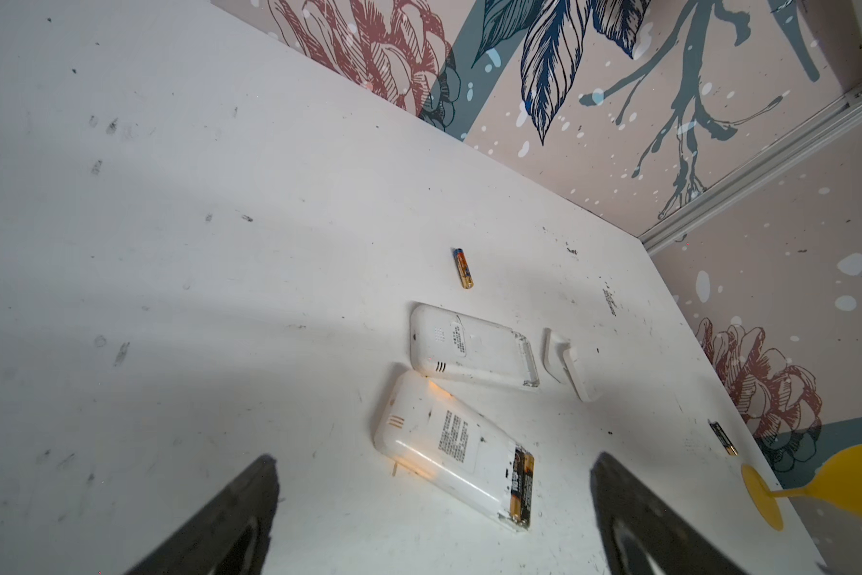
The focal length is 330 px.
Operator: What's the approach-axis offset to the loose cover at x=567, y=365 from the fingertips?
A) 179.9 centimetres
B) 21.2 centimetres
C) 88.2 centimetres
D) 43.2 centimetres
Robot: B
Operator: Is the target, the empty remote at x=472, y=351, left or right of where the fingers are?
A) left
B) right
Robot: B
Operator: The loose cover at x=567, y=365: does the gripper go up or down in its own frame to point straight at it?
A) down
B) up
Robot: A
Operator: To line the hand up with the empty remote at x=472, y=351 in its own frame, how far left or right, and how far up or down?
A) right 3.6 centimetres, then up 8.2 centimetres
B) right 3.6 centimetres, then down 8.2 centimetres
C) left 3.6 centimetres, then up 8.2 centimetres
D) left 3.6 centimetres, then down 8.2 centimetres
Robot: B
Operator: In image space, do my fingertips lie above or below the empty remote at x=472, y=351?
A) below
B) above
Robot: A
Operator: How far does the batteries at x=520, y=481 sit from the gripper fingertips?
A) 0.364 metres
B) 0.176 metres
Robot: B
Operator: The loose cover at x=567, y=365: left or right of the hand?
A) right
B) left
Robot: A
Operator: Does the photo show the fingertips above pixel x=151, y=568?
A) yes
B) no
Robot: A
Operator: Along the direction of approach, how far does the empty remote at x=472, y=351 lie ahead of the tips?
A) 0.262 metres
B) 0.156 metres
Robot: B
